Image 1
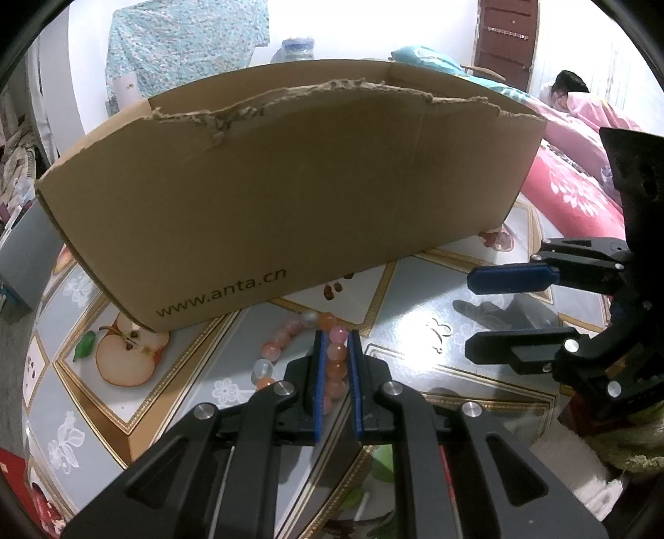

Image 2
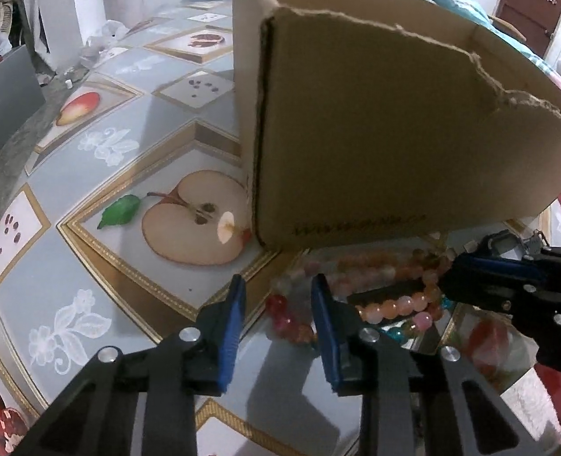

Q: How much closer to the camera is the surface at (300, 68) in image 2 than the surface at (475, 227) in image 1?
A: 12.0 cm
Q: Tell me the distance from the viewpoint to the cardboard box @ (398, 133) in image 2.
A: ~7.8 cm
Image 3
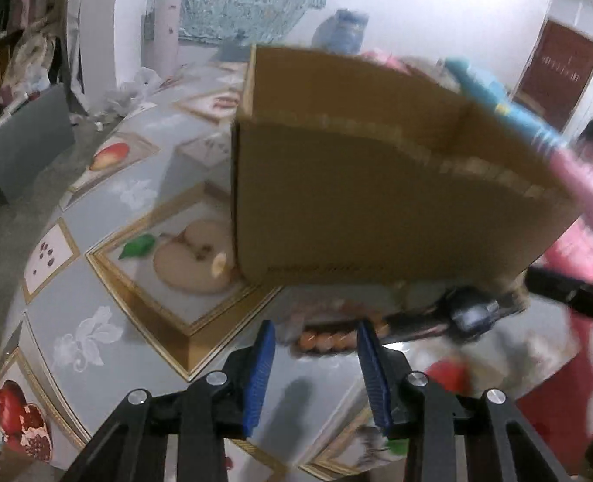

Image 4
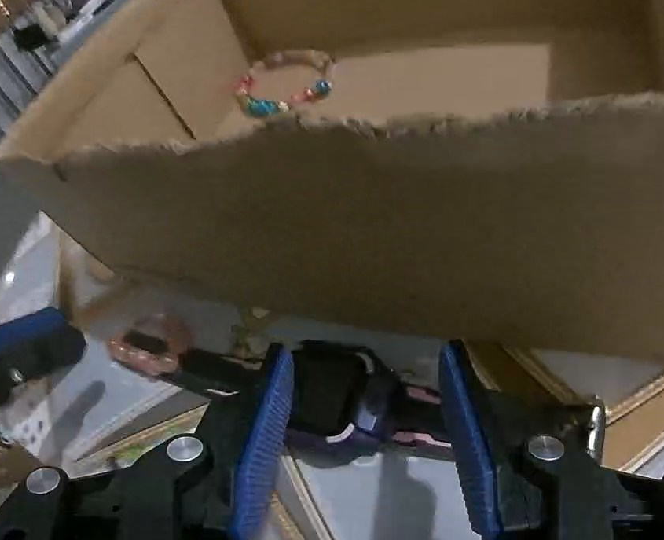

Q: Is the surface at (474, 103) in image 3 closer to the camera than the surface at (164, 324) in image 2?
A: No
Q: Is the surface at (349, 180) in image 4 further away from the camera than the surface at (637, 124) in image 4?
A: Yes
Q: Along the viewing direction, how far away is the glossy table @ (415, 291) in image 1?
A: ~15.1 cm
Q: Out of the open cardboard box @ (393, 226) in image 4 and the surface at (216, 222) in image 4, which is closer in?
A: The open cardboard box @ (393, 226) in image 4
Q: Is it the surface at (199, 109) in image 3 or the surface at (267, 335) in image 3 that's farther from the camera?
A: The surface at (199, 109) in image 3
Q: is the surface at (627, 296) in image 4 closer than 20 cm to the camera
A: Yes
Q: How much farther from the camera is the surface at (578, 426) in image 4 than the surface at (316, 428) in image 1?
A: 5.0 cm
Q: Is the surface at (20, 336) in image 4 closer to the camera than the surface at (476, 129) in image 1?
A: No
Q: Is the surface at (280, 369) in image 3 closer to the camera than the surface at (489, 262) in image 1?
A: Yes
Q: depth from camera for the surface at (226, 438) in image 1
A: ~6.1 cm
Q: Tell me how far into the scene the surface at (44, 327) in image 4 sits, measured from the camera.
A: ~20.5 cm
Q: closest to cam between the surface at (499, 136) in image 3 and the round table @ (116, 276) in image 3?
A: The round table @ (116, 276) in image 3
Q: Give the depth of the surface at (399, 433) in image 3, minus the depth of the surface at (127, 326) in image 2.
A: -5.3 cm
